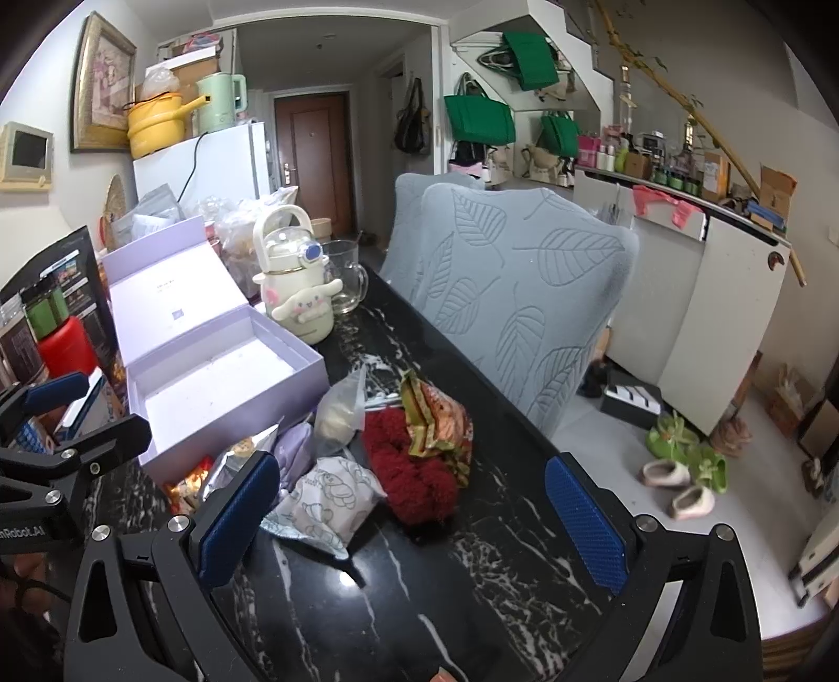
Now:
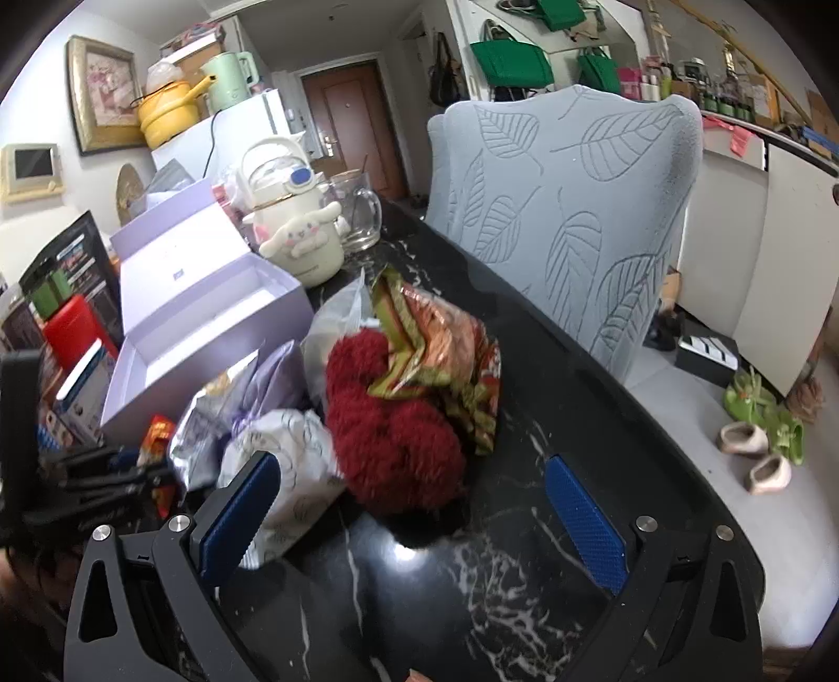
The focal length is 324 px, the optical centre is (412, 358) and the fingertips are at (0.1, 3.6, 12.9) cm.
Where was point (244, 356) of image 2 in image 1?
[266, 427]
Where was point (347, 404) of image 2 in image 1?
[390, 460]
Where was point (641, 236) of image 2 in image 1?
[574, 333]
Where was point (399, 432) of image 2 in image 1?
[427, 477]
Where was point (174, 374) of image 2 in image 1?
[202, 434]
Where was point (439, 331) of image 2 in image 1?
[445, 416]
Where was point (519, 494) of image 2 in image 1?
[490, 509]
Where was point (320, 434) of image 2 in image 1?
[367, 472]
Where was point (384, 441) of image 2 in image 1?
[418, 482]
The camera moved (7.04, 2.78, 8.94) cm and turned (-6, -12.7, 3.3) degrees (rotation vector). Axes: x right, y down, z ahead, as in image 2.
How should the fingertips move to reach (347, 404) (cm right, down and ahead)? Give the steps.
Same point in image 1: (390, 460)
Lens distortion: small
Without the rotation = (390, 460) rotated by (6, 12.7, -3.3) degrees = (467, 424)
Parallax in x = 467 − 347 = 120 px
Pixels from centre = 467 − 412 = 55 px
Depth = (focal length × move right − pixels from centre × move ahead) ÷ parallax = (324 × 7.04 − 55 × 8.94) ÷ 120 = (2280.96 − 491.7) ÷ 120 = 1789.26 ÷ 120 = 14.9 cm
Right of the camera = (x − centre x) × depth ÷ focal length = (347 − 412) × 14.9 ÷ 324 = -3.0 cm
Down from the camera = (y − centre y) × depth ÷ focal length = (404 − 358) × 14.9 ÷ 324 = 2.1 cm
Offset = (right, down, depth) − fingertips = (-3.0, 2.1, 14.9) − (0.1, 3.6, 12.9) = (-3.1, -1.5, 2.0) cm
If I closed now, would that point be between the fingertips? no
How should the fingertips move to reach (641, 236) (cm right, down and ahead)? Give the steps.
Same point in image 1: (574, 333)
Lens distortion: too large to triangulate
Estimated depth ≈ 22.0 cm
Right of the camera ≈ 20.4 cm
Down from the camera ≈ -10.9 cm
Offset = (right, down, depth) − fingertips = (20.4, -10.9, 22.0) − (0.1, 3.6, 12.9) = (20.3, -14.5, 9.1) cm
If I closed now, would that point be between the fingertips? no
